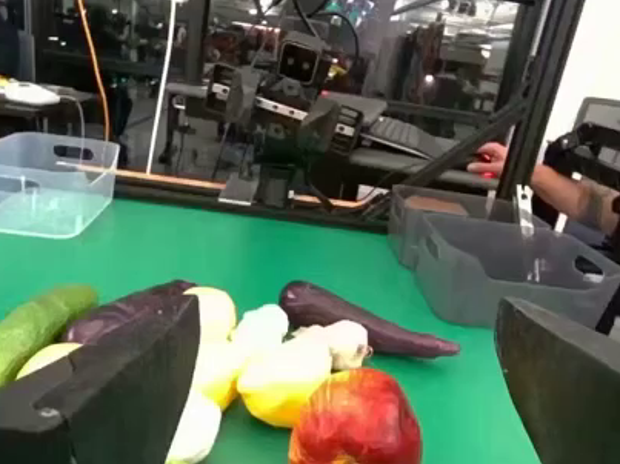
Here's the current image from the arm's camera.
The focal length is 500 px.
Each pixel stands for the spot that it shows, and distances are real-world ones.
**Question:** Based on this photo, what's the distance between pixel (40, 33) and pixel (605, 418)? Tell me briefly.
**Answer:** Looks like 370.5cm.

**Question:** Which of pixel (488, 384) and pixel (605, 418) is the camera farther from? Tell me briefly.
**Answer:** Probably pixel (488, 384).

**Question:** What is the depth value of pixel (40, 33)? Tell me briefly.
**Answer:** Somewhere near 308.7cm.

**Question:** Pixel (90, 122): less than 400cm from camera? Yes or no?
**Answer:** Yes.

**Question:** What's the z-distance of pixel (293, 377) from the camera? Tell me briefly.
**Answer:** Around 33.5cm.

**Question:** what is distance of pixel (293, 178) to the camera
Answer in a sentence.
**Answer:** The camera is 76.8cm from pixel (293, 178).

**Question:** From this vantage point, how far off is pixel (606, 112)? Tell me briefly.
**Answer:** Roughly 246.8cm.

